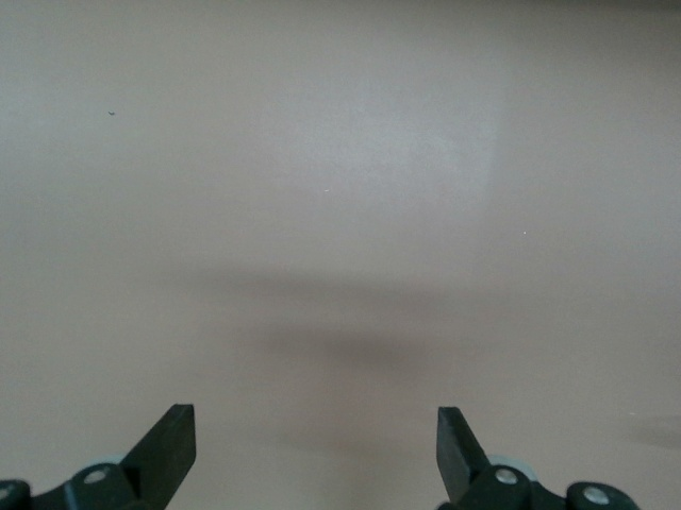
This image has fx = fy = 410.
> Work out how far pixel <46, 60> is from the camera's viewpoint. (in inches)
21.9 inches
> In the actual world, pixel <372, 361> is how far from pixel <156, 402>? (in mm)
330 millimeters
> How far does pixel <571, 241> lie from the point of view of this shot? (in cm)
55.5 centimeters
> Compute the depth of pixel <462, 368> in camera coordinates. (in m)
0.585 meters
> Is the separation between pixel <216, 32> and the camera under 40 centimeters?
No
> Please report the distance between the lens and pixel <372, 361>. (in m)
0.590 meters
